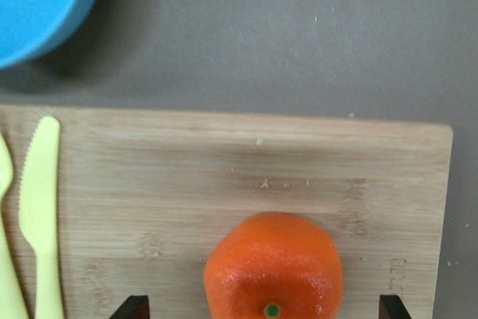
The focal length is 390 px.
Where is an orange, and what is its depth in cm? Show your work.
Pixel: (274, 270)
Edge pixels: (204, 285), (342, 285)
Apparent size = 342 - 204 = 138 px
True size ≈ 6.9 cm
Depth = focal length × true size / apparent size = 390 × 6.9 / 138 = 19.5 cm
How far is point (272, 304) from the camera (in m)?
0.184
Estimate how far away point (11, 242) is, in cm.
22.7
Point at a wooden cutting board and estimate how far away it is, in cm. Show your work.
Pixel: (158, 183)
Edge pixels: (11, 246), (437, 262)
Apparent size = √((437 - 11)² + (262 - 246)²) = 426 px
True size ≈ 25.8 cm
Depth = focal length × true size / apparent size = 390 × 25.8 / 426 = 23.6 cm
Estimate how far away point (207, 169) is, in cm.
22.8
